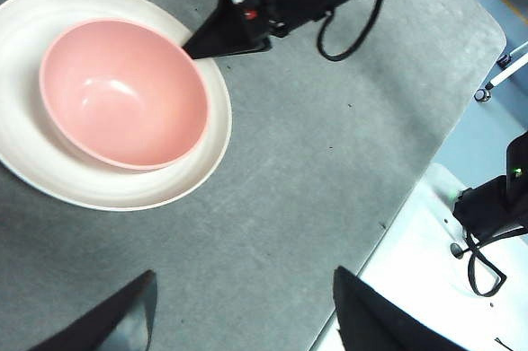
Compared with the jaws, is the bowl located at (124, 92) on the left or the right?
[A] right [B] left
B

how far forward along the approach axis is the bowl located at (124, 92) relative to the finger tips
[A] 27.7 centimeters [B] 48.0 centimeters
A

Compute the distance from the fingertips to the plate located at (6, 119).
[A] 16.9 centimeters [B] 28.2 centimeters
B

